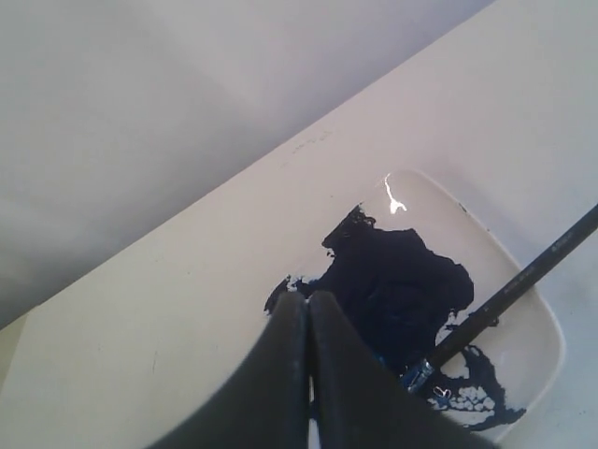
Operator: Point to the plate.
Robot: [537, 341]
